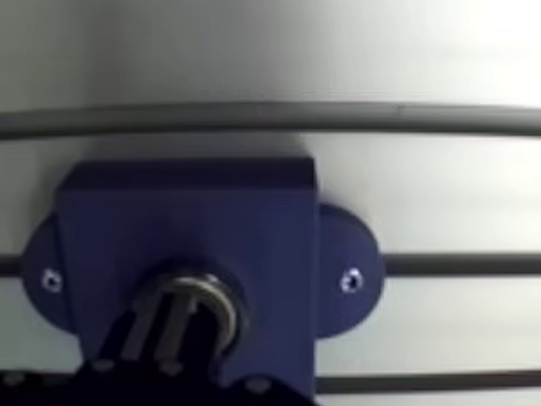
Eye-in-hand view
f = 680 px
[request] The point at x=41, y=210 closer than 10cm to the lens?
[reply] no
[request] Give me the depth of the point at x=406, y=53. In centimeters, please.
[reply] approximately 19.2cm
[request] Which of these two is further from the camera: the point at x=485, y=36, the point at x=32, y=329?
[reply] the point at x=32, y=329
